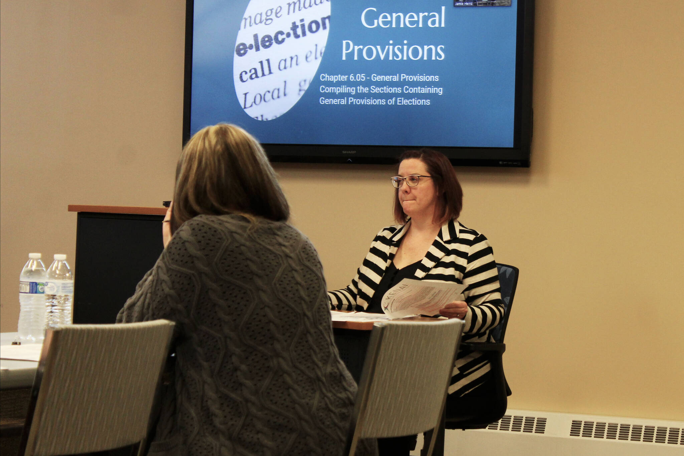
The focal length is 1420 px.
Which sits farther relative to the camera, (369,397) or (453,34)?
(453,34)

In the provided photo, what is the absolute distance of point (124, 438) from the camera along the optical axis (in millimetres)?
2676

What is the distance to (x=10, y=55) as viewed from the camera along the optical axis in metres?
8.26

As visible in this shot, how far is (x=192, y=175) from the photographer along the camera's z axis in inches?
121

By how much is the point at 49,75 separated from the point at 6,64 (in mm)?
296

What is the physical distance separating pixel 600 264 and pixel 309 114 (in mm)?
1691

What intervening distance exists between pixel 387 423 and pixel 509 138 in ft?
12.4

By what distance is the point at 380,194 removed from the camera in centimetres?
724

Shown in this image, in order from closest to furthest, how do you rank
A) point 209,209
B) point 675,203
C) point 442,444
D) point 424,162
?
point 209,209 < point 442,444 < point 424,162 < point 675,203

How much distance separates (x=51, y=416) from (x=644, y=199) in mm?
4645

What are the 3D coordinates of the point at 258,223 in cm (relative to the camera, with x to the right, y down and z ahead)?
(-18, -1, 300)

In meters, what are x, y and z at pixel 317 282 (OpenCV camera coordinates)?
(-0.05, 0.12, 3.08)

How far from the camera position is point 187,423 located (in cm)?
283

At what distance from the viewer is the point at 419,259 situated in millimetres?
5434

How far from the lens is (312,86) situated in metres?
7.32

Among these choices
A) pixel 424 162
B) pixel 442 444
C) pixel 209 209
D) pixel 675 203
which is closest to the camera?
pixel 209 209

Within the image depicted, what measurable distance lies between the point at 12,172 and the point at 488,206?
2.92m

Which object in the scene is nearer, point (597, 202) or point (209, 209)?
point (209, 209)

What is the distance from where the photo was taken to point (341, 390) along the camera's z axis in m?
3.08

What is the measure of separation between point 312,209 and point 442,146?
0.83 m

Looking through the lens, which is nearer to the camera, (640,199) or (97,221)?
(97,221)

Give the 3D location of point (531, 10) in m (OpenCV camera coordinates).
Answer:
(0.89, -1.02, 6.70)

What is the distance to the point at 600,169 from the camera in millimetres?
6738
